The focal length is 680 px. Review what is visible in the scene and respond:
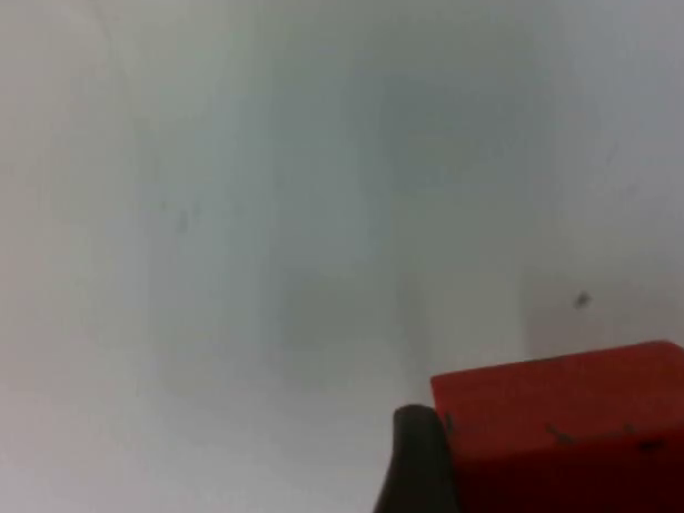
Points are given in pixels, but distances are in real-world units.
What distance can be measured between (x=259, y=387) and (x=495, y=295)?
7.4 centimetres

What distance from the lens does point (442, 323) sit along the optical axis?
0.20m

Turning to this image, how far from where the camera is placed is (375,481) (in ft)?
0.64

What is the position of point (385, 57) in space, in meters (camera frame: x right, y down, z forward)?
(0.013, -0.058, 0.201)

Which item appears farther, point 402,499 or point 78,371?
point 78,371

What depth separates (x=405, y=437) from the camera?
0.324 feet

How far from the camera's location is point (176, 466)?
19.7 cm

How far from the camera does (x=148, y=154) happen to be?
0.668ft

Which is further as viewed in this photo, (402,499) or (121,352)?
(121,352)

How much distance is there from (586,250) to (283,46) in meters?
0.11

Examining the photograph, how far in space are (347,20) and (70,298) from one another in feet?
0.38

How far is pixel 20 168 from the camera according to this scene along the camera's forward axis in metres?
0.20

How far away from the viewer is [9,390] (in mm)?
201

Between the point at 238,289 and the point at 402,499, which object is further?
the point at 238,289

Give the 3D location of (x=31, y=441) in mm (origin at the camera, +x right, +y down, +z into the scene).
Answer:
(-91, 55, 200)

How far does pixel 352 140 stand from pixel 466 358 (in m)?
0.07

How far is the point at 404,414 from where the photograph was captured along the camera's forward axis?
0.359 ft
